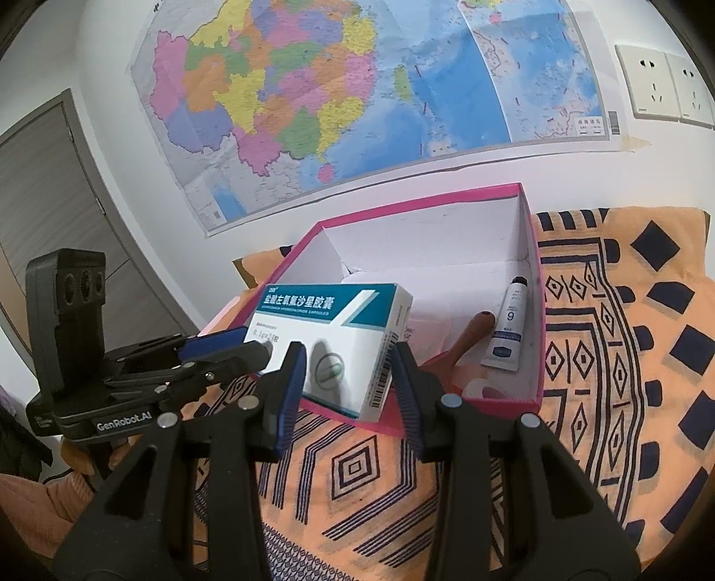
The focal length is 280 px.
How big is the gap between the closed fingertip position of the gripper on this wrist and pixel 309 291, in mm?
51

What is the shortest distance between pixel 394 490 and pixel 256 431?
174 mm

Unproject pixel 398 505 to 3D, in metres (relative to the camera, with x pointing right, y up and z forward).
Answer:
(0.041, -0.175, 0.158)

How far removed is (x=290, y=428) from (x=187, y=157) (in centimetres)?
70.6

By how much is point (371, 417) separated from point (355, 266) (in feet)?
1.11

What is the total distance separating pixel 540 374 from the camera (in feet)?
0.35

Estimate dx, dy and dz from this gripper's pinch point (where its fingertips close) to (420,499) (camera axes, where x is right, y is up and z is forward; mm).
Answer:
(55, -131, 26)

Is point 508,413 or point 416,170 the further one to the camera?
point 416,170

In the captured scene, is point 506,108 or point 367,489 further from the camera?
point 506,108

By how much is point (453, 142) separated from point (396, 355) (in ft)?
0.93

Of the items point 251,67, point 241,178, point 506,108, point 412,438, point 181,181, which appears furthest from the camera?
point 181,181

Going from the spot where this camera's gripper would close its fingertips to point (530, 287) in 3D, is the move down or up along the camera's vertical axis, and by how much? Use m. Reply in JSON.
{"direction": "up", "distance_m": 0.029}

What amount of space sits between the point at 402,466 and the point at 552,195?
13.12 inches

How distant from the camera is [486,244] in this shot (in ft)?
1.01

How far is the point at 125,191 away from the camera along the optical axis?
949mm

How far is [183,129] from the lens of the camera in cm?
49.7

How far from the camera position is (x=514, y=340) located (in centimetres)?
21.5

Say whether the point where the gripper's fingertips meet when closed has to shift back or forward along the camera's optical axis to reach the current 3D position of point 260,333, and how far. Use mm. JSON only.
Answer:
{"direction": "forward", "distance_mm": 44}

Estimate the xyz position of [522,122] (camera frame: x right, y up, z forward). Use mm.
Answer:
(196, 176, 222)

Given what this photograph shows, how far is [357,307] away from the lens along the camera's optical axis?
135 millimetres

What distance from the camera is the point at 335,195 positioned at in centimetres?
42.7

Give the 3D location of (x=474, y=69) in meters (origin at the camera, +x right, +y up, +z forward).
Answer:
(0.140, 0.232, 0.210)

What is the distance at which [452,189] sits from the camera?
325 mm

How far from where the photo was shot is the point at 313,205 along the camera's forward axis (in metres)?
0.47

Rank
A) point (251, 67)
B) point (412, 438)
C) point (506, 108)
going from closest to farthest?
point (412, 438) → point (506, 108) → point (251, 67)

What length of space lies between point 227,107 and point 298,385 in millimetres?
516

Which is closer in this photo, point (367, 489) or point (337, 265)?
point (367, 489)
